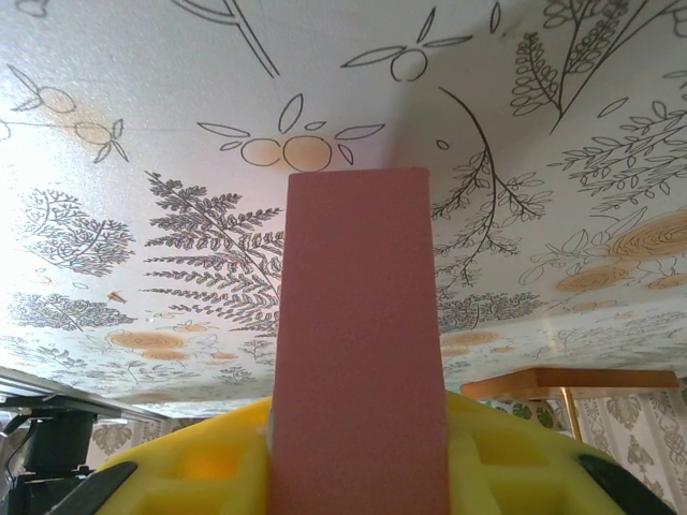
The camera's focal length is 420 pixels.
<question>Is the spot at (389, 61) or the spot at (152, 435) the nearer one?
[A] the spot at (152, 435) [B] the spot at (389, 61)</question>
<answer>[B] the spot at (389, 61)</answer>
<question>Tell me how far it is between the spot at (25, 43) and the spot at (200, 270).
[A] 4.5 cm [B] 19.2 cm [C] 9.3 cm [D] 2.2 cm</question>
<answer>[C] 9.3 cm</answer>
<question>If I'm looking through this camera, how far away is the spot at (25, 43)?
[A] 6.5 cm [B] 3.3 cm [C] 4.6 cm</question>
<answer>[A] 6.5 cm</answer>
